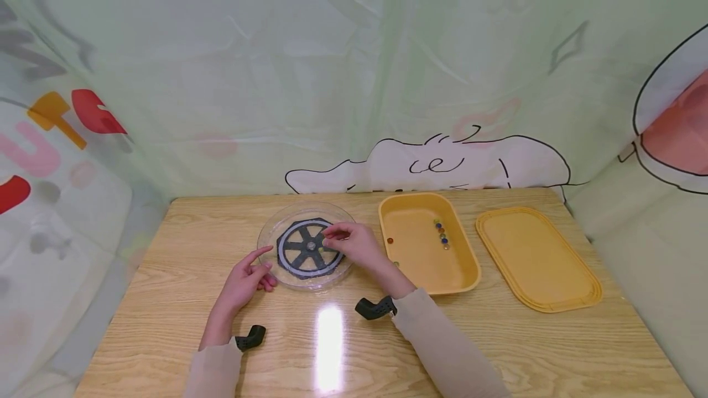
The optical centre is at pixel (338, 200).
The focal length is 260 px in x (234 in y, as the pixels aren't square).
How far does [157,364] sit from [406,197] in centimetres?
61.1

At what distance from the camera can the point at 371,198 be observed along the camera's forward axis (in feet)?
2.289

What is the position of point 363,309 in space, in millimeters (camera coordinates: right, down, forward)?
(41, 195, 426)

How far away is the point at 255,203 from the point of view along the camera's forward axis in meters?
0.701

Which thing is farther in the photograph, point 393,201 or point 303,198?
point 303,198

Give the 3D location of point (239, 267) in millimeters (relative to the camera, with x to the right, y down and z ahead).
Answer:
(-196, 149, 525)

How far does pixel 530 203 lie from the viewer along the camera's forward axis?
0.656 metres

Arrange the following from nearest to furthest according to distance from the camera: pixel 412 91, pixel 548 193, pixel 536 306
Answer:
1. pixel 412 91
2. pixel 536 306
3. pixel 548 193

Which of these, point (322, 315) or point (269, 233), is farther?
point (269, 233)

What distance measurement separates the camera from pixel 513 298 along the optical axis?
1.687 feet

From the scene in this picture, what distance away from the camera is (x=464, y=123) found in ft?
1.533

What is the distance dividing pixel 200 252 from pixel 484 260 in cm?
63.7

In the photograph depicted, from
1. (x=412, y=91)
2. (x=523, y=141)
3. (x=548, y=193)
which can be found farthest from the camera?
(x=548, y=193)

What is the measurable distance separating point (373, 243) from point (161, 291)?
0.470 m

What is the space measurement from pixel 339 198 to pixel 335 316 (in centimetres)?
32.2

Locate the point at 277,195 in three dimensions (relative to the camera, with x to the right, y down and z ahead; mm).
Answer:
(-162, -13, 710)

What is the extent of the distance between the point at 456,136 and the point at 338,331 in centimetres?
46.3

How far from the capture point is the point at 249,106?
45.5cm

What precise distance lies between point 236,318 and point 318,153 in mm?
405

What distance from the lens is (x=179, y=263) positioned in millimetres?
604

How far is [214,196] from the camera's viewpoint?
2.395 ft

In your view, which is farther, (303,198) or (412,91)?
(303,198)

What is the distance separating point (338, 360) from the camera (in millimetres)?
464
